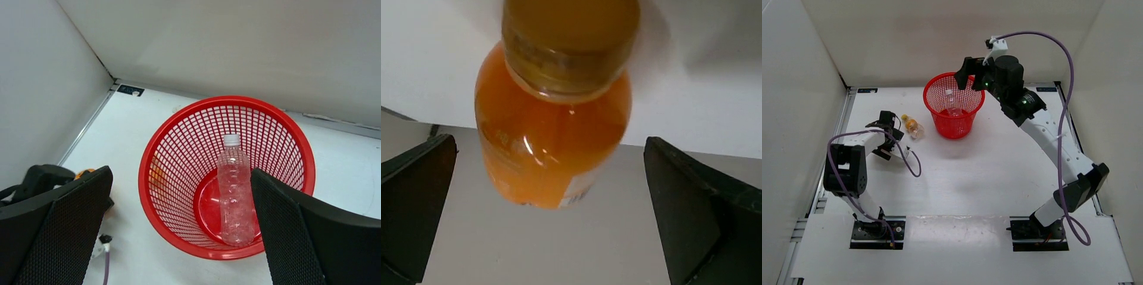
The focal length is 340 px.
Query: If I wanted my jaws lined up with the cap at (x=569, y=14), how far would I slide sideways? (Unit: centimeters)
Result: 0.8 cm to the right.
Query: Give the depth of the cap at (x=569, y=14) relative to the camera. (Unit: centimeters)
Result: Approximately 9.1 cm.
